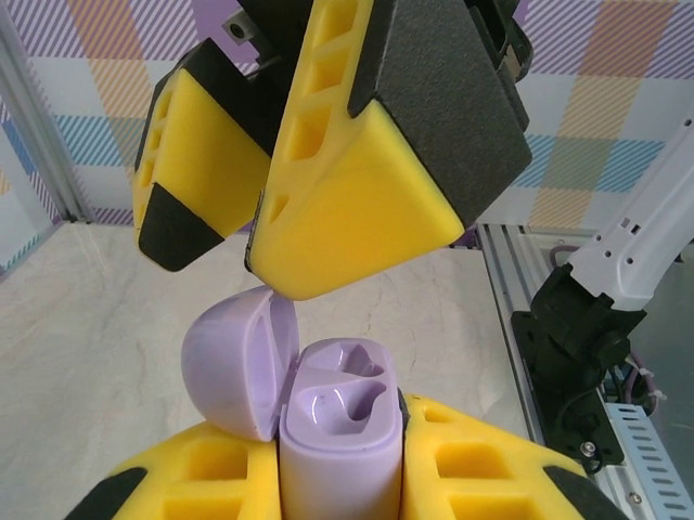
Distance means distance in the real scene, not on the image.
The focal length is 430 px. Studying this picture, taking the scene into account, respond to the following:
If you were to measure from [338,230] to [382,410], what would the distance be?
0.106 ft

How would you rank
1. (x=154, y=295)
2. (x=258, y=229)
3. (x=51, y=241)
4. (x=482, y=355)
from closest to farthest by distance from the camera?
(x=258, y=229) < (x=482, y=355) < (x=154, y=295) < (x=51, y=241)

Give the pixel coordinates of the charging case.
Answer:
(337, 434)

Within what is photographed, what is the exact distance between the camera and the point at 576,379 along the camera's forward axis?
44.3 cm

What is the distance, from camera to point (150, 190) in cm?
12.8

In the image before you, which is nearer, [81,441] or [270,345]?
[270,345]

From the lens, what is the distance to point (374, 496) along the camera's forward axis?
6.4 centimetres

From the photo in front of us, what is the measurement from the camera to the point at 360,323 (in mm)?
558

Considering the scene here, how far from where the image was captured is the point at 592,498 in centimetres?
5.4

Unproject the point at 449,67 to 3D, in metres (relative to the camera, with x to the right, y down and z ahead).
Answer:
(0.020, -0.035, 0.077)

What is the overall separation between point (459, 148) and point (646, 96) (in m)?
0.684

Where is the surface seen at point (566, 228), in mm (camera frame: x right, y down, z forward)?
(390, -58, 731)

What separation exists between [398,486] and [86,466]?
1.505 feet

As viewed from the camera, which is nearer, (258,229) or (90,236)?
(258,229)

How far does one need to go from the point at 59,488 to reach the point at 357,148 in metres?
0.479

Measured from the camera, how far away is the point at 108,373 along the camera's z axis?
493mm

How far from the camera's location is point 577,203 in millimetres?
700

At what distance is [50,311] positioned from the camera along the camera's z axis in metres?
0.569
